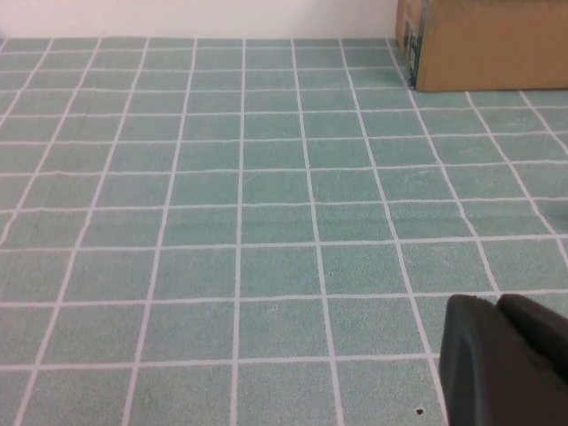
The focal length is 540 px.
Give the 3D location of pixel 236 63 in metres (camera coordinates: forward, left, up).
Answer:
(0.531, 0.046, 0.145)

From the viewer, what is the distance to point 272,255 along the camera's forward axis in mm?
328

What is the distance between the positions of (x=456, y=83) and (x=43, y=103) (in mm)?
355

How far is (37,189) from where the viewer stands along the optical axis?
0.379 m

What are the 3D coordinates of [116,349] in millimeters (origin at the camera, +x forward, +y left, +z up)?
(277, 85, -70)

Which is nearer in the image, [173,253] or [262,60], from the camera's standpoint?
[173,253]

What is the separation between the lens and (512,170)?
39.3 cm

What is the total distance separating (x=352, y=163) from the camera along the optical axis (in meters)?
0.401

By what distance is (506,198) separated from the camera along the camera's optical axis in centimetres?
36.9

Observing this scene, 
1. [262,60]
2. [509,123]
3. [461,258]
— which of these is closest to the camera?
[461,258]

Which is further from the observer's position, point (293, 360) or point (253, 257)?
point (253, 257)

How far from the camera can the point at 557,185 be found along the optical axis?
379 millimetres

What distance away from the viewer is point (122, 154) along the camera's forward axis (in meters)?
0.413

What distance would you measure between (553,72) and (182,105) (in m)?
0.315

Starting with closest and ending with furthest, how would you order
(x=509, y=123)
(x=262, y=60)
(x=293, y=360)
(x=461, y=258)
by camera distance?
1. (x=293, y=360)
2. (x=461, y=258)
3. (x=509, y=123)
4. (x=262, y=60)

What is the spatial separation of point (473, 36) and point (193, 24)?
0.277 meters

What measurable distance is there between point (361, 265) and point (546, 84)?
0.897 feet

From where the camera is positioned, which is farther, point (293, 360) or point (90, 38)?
point (90, 38)

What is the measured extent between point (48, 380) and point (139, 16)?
40.9cm

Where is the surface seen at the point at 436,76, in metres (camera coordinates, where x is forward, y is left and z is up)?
(0.468, -0.129, 0.116)

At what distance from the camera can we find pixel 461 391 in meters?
0.099

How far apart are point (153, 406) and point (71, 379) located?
0.045 metres

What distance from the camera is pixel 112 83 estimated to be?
1.635 ft
